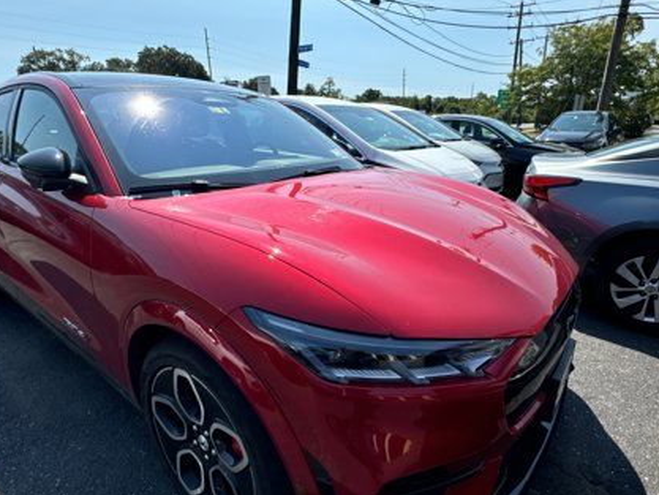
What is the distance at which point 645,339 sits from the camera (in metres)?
3.07

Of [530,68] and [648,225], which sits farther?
[530,68]

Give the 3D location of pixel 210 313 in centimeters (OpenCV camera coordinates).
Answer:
(-35, 20, 139)

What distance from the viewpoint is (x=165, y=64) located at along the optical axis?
57704 mm

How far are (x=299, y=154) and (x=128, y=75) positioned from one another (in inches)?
42.4

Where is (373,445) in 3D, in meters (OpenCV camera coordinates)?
(0.11, 0.50, 1.15)

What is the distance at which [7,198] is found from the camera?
2.62 m

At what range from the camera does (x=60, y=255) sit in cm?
214

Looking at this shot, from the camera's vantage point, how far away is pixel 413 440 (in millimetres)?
1134

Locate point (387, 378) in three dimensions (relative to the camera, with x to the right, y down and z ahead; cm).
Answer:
(15, 33, 114)

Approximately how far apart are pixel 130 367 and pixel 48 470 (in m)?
0.68

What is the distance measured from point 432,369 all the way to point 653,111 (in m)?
28.7

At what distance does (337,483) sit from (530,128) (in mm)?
42151

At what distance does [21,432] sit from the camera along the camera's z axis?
2293 mm

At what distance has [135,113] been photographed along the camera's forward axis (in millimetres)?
2257

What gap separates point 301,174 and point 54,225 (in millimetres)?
1131

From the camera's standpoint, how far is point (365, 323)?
3.88 ft

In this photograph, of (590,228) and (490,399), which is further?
(590,228)

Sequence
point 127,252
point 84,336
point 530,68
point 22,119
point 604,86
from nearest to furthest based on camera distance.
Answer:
point 127,252 < point 84,336 < point 22,119 < point 604,86 < point 530,68

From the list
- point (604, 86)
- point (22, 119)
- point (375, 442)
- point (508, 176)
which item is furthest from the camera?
point (604, 86)

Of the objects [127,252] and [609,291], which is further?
[609,291]

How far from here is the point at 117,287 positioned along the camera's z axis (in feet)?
5.82

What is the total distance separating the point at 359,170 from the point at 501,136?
23.1ft
